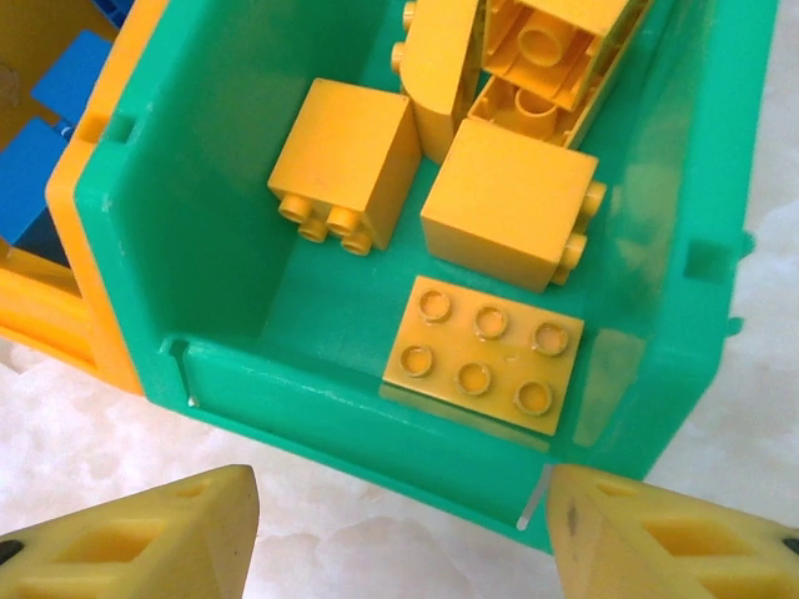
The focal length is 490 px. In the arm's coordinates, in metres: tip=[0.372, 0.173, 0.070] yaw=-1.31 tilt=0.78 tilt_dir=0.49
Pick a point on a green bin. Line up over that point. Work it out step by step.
Green bin: pixel (259, 330)
Spot straight below the gripper: (423, 484)
Offset right in the picture ≈ -0.059 m
Offset up in the picture ≈ 0.047 m
Picture right, in the arm's axes = (cos(yaw), sin(yaw)) = (cos(-1.31), sin(-1.31)) = (0.258, -0.966)
Picture up, in the arm's axes = (-sin(yaw), cos(yaw)) = (0.966, 0.258)
Move = offset right × picture right + offset up × picture up = -0.059 × (0.258, -0.966) + 0.047 × (0.966, 0.258) = (0.030, 0.069) m
Target = tip + move = (0.372, 0.173) + (0.030, 0.069) = (0.402, 0.242) m
Distance to move = √(0.030² + 0.069²) = 0.075 m
Lined up already (within 0.02 m)? 0.075 ≥ 0.02, so no
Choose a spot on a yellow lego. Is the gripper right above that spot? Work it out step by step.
Yellow lego: pixel (347, 162)
Spot straight below the gripper: (423, 484)
Offset right in the picture ≈ -0.019 m
Offset up in the picture ≈ 0.087 m
Picture right, in the arm's axes = (cos(yaw), sin(yaw)) = (cos(-1.31), sin(-1.31)) = (0.258, -0.966)
Picture up, in the arm's axes = (-sin(yaw), cos(yaw)) = (0.966, 0.258)
Move = offset right × picture right + offset up × picture up = -0.019 × (0.258, -0.966) + 0.087 × (0.966, 0.258) = (0.079, 0.041) m
Target = tip + move = (0.372, 0.173) + (0.079, 0.041) = (0.451, 0.214) m
Distance to move = √(0.079² + 0.041²) = 0.089 m
Lined up (within 0.02 m)? 0.089 ≥ 0.02, so no
